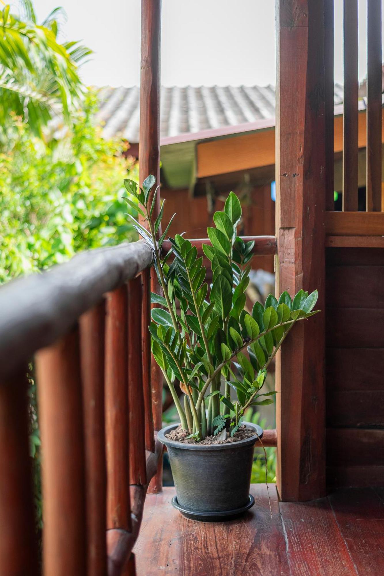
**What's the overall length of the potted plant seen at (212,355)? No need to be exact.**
99 centimeters

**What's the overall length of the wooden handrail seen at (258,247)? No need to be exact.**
34 centimeters

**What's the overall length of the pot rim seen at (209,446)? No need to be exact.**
28 centimeters

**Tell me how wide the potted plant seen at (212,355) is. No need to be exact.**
47 centimeters

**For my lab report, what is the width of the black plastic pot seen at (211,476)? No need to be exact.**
29 centimeters

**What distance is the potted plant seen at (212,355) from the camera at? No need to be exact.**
230 centimeters

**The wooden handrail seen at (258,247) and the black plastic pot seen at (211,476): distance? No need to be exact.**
69 centimeters

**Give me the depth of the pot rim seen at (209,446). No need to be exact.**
223 centimeters

